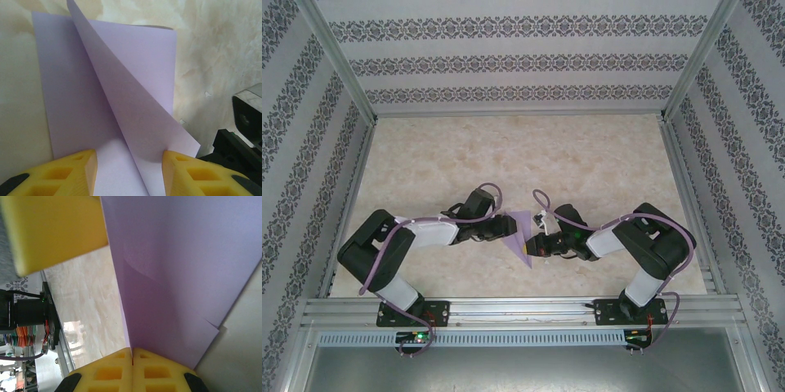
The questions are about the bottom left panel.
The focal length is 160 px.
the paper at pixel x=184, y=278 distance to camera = 7.5 centimetres
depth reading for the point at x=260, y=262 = 5.2 centimetres
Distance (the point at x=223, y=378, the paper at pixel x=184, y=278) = 4.4 centimetres
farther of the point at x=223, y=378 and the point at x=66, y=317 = the point at x=66, y=317
